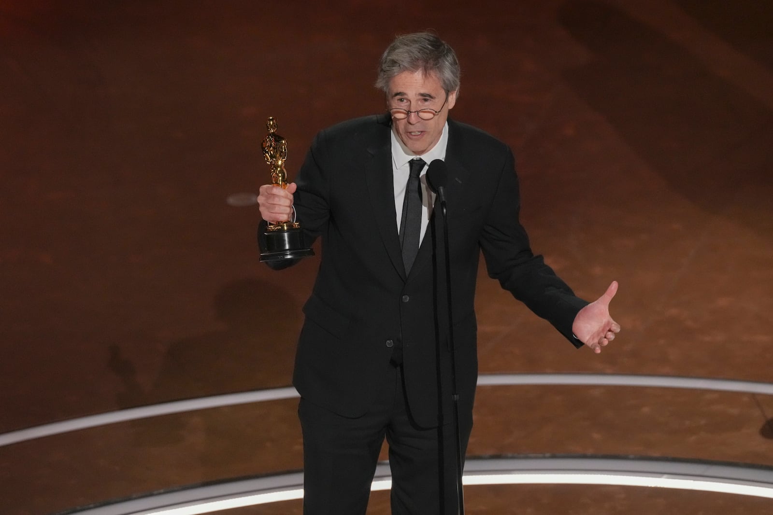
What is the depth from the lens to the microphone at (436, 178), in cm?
2794.5
